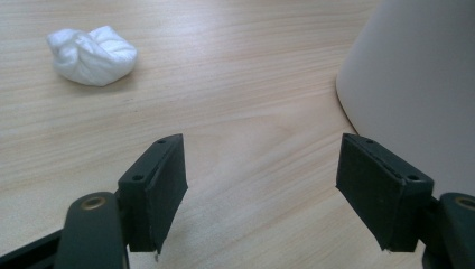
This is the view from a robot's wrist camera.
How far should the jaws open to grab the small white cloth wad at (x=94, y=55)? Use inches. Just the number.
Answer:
1.3
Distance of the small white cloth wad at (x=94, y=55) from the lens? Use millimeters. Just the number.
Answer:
144
